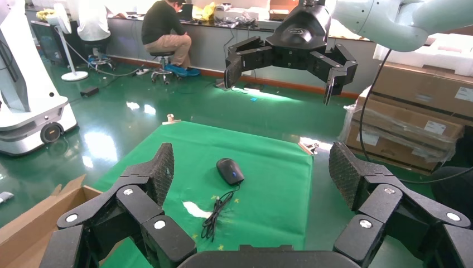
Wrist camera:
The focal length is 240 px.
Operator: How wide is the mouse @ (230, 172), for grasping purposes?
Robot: 6.5 centimetres.
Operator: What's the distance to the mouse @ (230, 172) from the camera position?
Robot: 78.7 centimetres.
